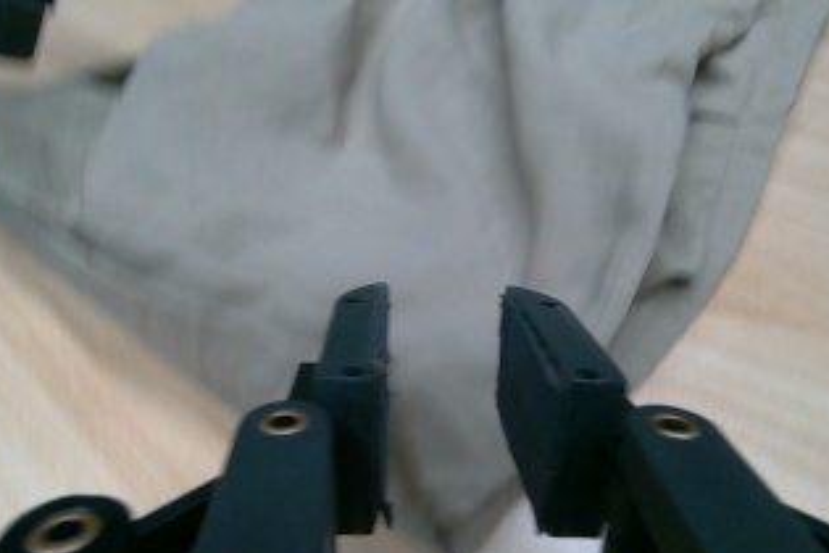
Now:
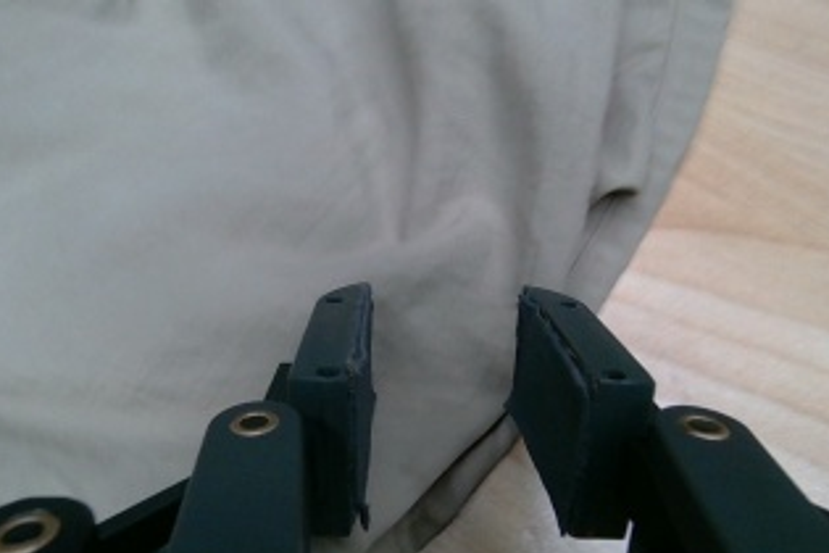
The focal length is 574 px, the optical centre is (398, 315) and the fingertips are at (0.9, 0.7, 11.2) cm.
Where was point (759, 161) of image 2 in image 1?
[792, 273]
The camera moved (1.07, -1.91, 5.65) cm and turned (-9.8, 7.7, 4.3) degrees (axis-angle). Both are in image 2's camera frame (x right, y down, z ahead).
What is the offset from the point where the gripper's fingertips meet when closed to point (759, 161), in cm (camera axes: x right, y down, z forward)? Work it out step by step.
Same point in image 1: (792, 273)
Lens distortion: small
Without the rotation = (792, 273) rotated by (9.8, -7.7, -4.3) degrees = (690, 154)
Disparity in x = 690 - 759 = -69 px
Pixels from centre = 690 - 398 = 292 px
Depth = (focal length · move right - pixels from centre · move ahead) / disparity = (574 · 1.07 - 292 · 5.65) / (-69) = (614.18 - 1649.8) / (-69) = -1035.62 / (-69) = 15.0 cm
Right of the camera = (x - centre x) · depth / focal length = (759 - 398) · 15.0 / 574 = 9.4 cm
Down from the camera = (y - centre y) · depth / focal length = (161 - 315) · 15.0 / 574 = -4.0 cm
Offset = (right, down, depth) - fingertips = (9.4, -4.0, 15.0) - (0.9, 0.7, 11.2) = (8.5, -4.7, 3.8) cm
If I closed now, would that point be between the fingertips? no
